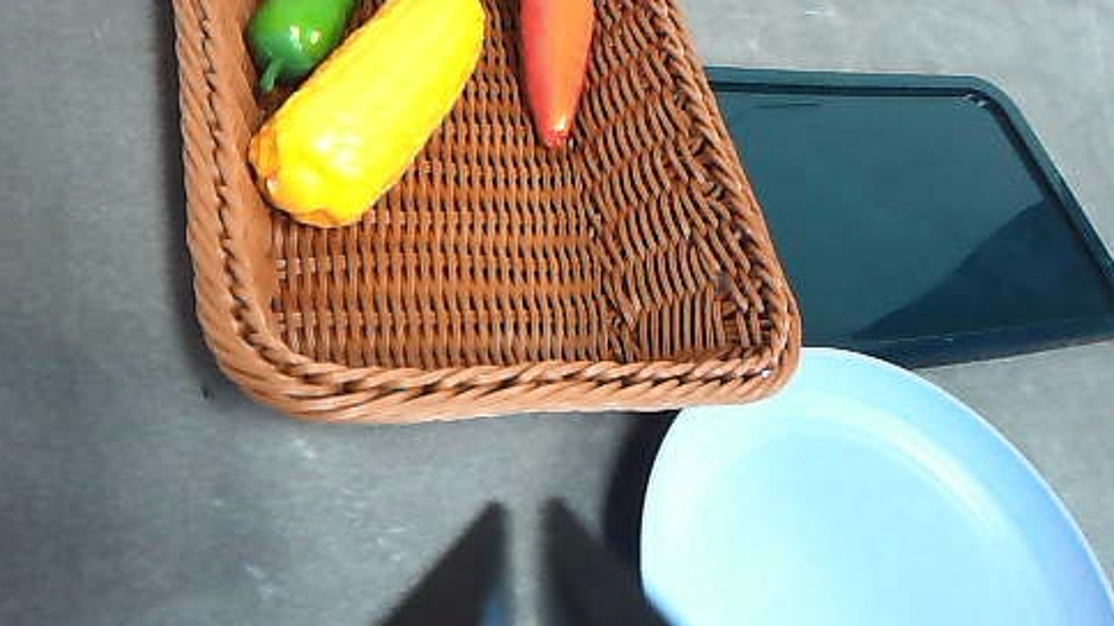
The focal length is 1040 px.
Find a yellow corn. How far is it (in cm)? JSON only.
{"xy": [360, 120], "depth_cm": 33.4}
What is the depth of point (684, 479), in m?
0.365
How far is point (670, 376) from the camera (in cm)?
31.9
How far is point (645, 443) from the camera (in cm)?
38.4
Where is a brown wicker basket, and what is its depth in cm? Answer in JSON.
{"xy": [599, 275], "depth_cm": 40.3}
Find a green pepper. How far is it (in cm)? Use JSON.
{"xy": [298, 24], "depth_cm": 37.1}
